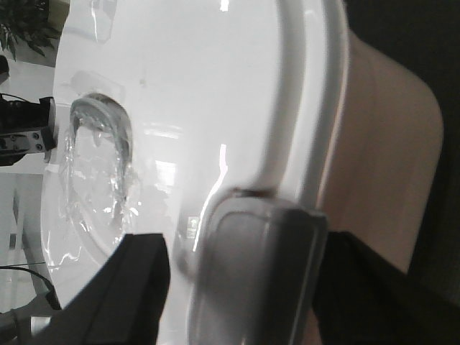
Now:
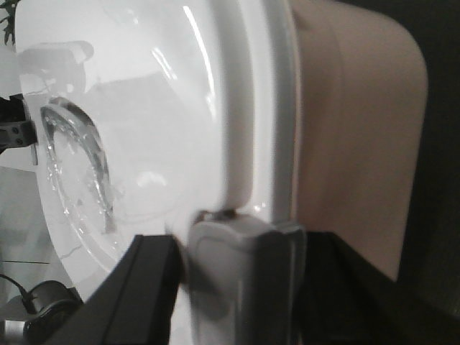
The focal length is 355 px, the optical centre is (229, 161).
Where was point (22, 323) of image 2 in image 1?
[48, 318]
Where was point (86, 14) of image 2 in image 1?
out of view
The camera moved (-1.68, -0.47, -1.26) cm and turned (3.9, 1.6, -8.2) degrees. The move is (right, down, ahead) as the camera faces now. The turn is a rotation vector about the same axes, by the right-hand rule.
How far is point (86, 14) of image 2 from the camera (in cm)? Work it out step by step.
In image 1: out of view, so can't triangulate
Estimated depth ≈ 13.0 cm
